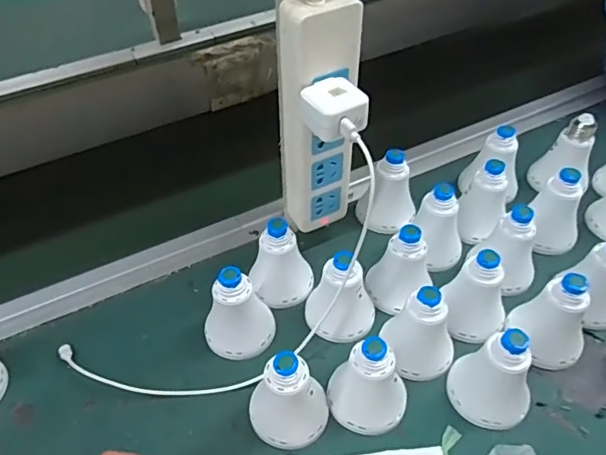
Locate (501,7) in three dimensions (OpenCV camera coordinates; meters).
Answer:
(0.351, -0.389, 0.936)

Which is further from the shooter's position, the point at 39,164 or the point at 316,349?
the point at 39,164

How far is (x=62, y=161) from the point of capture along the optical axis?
0.670 meters

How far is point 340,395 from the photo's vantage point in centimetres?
42.0

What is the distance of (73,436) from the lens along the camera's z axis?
16.24 inches

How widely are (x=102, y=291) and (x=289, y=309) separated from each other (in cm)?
19.3

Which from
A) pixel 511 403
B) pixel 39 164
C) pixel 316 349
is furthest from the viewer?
pixel 39 164

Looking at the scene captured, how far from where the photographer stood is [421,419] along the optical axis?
0.425 meters

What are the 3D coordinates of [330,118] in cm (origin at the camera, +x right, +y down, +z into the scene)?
(1.9, -7.9, 37.6)

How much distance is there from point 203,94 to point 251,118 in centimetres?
7.9

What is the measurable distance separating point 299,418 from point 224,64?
48.8 centimetres

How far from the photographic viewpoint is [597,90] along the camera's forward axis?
2.498ft

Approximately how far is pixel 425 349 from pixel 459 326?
2.34 inches

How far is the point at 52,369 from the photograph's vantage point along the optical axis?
45.5cm

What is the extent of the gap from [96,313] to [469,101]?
0.587 metres

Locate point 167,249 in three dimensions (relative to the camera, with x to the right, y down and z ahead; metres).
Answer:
(-0.148, 0.024, 0.554)

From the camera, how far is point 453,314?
47.1 cm

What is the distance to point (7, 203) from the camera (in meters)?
0.639

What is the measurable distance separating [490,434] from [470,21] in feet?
2.500

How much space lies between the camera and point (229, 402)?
43.1 centimetres

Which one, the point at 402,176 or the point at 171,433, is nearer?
the point at 171,433

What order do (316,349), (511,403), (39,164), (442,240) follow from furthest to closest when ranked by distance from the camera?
(39,164) > (442,240) > (316,349) > (511,403)

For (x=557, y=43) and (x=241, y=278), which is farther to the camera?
(x=557, y=43)
